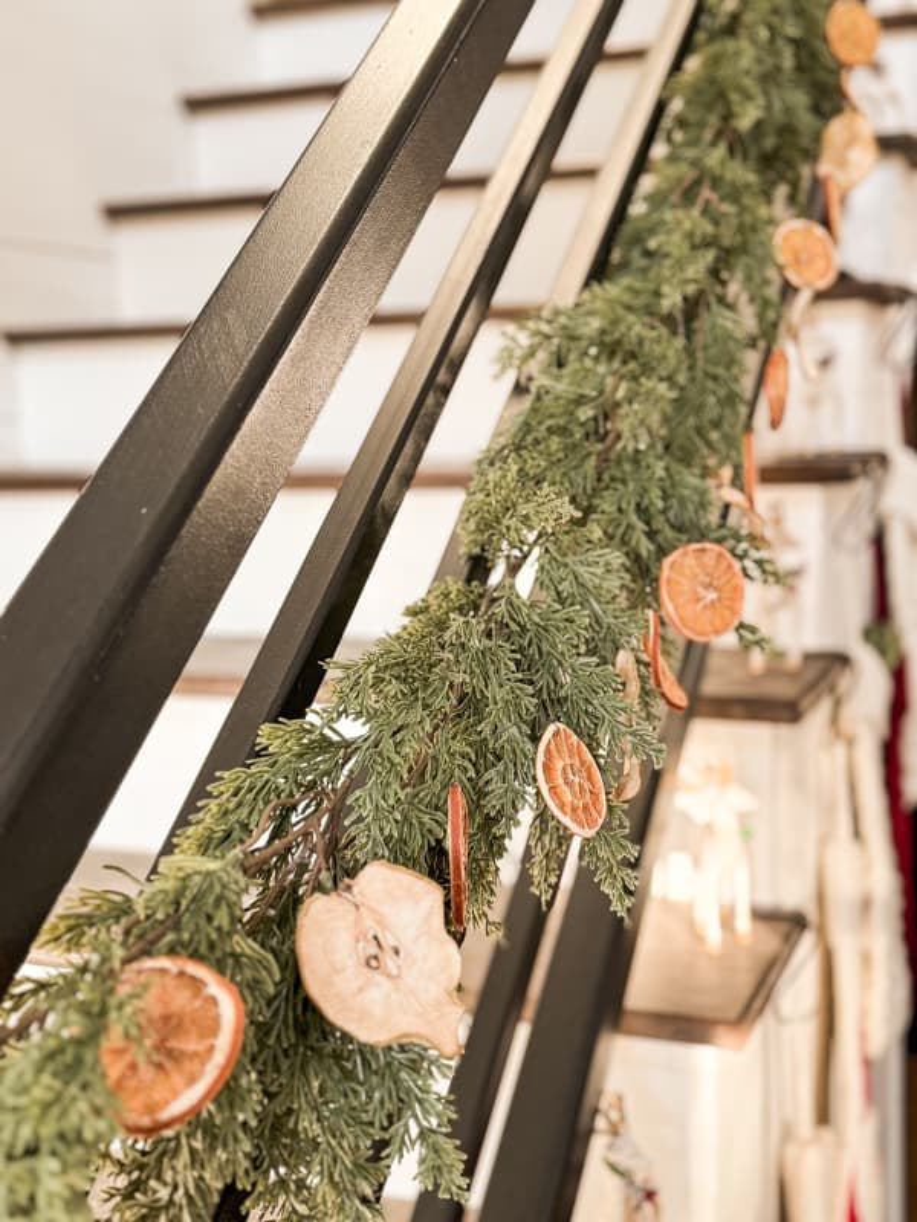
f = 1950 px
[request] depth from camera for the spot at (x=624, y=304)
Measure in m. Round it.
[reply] 1.07
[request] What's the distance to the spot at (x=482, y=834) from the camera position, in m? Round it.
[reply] 0.86
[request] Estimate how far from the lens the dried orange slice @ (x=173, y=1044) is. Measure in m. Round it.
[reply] 0.73
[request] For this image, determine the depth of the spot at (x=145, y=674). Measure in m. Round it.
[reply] 0.75
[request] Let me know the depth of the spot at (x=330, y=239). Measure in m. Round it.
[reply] 0.81
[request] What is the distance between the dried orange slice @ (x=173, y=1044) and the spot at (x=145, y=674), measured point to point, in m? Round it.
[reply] 0.14
